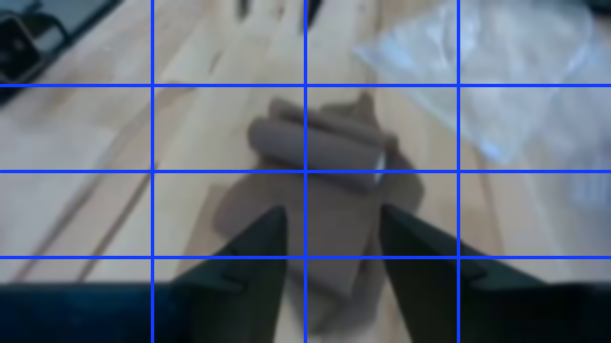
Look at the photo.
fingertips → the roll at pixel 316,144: 112 millimetres
